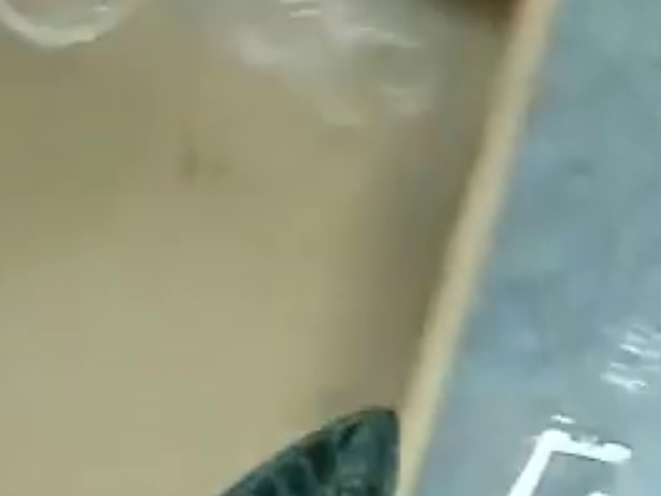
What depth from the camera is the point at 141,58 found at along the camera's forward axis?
272 mm

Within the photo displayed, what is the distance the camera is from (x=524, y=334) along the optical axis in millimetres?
255

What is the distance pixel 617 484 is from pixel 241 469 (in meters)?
0.085

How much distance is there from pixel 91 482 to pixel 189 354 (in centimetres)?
3.6

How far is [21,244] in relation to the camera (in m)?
0.275

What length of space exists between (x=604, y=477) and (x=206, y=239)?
10.6 cm

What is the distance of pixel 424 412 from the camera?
218 mm

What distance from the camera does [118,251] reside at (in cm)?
27.1

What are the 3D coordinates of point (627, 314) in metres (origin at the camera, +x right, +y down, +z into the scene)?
(0.067, 0.015, 0.251)

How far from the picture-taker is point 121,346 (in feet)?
0.884

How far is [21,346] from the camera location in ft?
0.897

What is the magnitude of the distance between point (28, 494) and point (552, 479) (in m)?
0.119

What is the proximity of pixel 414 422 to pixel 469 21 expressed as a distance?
3.78 inches

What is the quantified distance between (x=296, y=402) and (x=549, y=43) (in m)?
0.101

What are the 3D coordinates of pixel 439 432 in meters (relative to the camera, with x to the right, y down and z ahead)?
(0.025, 0.042, 0.258)

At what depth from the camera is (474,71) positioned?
10.11 inches

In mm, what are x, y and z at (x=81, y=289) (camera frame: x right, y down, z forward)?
(-56, 9, 272)

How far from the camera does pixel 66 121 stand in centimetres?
27.4
